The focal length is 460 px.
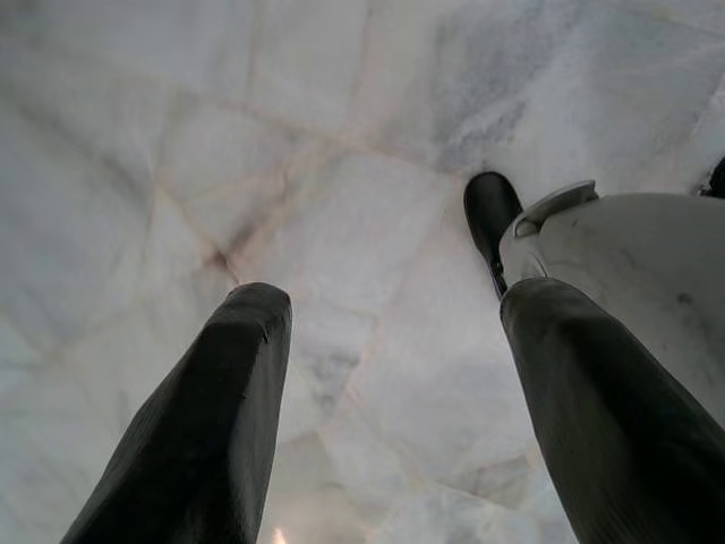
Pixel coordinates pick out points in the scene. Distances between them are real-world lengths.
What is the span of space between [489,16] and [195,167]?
43.9 centimetres

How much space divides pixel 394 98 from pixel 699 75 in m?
0.36

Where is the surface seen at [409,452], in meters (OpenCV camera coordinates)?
(0.066, 0.284, 0.715)

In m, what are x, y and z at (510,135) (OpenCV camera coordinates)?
(0.183, -0.173, 0.589)

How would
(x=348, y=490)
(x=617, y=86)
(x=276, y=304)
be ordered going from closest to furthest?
(x=276, y=304)
(x=617, y=86)
(x=348, y=490)

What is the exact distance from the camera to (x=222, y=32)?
2.001 ft

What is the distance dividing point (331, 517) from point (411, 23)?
0.76m

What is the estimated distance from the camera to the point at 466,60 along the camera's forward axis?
0.58 metres

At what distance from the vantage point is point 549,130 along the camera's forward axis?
58.2 cm

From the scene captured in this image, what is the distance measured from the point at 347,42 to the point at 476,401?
1.733 feet

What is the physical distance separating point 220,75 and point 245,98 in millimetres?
45

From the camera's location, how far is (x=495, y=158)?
0.60 metres

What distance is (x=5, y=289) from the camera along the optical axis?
2.623 feet

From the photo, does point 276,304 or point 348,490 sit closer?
point 276,304

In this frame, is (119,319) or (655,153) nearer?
(655,153)

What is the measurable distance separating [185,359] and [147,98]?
0.69 m

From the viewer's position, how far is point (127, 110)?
2.156ft

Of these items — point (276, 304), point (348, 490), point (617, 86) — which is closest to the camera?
point (276, 304)

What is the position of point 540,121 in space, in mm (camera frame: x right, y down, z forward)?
(220, -188, 581)

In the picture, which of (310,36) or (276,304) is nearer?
(276,304)

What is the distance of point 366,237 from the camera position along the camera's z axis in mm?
644

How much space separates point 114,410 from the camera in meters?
0.81

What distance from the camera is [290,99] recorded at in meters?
0.62
